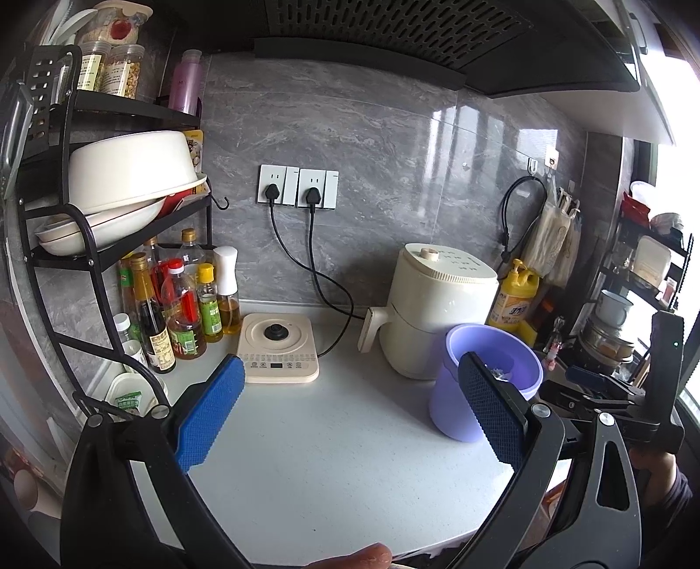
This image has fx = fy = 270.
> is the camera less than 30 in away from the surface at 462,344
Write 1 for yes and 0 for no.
1
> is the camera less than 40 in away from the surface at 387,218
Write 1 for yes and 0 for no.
1
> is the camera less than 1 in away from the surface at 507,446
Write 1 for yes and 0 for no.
0
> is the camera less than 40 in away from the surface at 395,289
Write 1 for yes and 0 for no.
1
